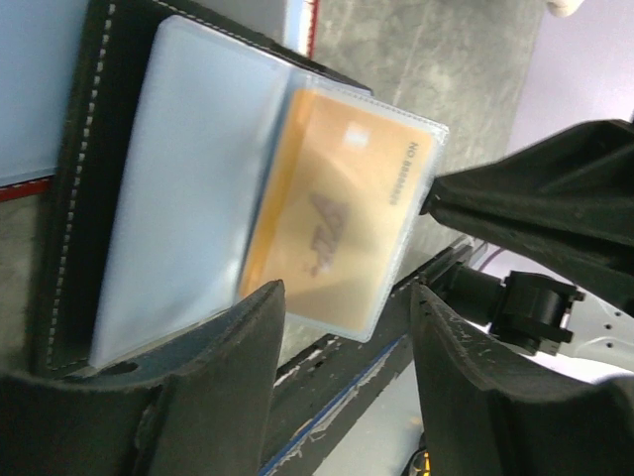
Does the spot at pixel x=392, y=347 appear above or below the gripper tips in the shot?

Below.

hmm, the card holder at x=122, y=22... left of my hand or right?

Left.

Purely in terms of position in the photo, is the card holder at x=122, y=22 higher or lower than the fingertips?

Higher.

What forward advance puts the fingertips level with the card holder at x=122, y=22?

Approximately 1.0 cm.

